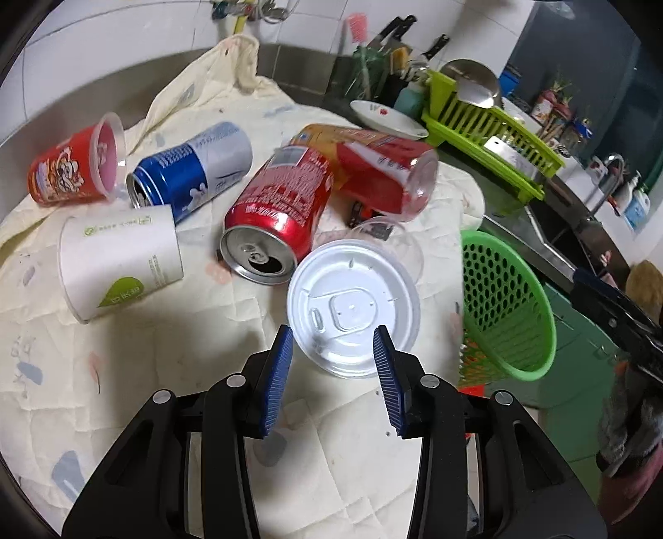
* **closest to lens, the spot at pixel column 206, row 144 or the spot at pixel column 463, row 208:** the spot at pixel column 206, row 144
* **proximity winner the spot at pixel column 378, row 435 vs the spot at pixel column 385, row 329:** the spot at pixel column 385, row 329
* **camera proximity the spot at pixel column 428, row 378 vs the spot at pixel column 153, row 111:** the spot at pixel column 428, row 378
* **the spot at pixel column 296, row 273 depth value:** 15.6 cm
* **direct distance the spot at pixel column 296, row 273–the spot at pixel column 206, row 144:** 13.4 cm
